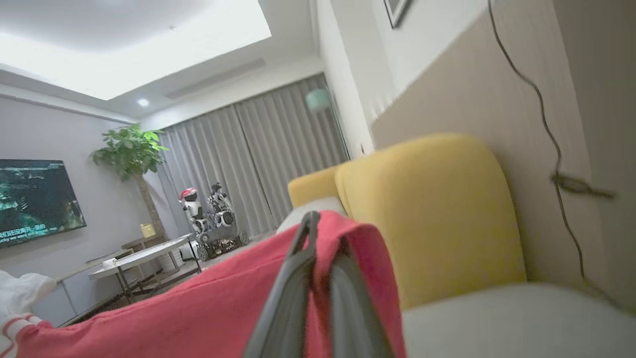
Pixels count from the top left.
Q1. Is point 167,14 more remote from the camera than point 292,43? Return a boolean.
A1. false

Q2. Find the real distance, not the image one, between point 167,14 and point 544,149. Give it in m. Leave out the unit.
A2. 3.07

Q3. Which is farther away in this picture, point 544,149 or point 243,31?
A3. point 243,31

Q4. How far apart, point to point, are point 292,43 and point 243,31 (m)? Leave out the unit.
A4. 0.71

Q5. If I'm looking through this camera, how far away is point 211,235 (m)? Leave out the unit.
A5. 3.36

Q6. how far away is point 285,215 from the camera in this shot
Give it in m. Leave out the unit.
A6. 3.90

